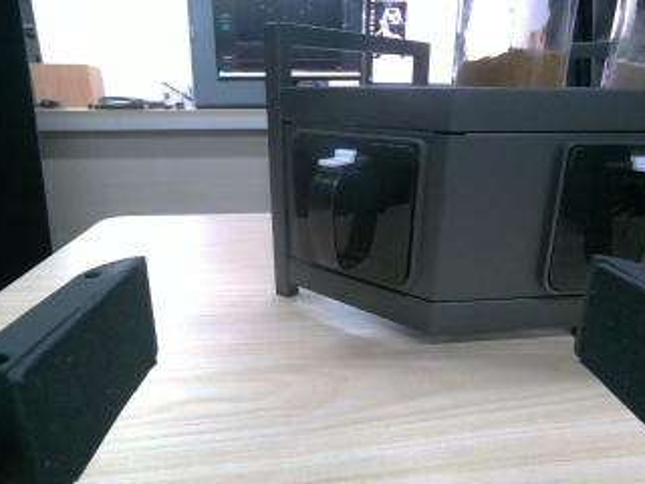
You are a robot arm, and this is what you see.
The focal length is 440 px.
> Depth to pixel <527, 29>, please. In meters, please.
Approximately 0.250 m.
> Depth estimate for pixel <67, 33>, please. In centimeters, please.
Close to 361.7 cm.
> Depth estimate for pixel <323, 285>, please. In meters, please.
0.270 m.
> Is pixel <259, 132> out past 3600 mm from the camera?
no
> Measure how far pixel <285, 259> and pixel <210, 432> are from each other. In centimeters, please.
My estimate is 13.2 cm.
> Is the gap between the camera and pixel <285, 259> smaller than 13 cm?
no
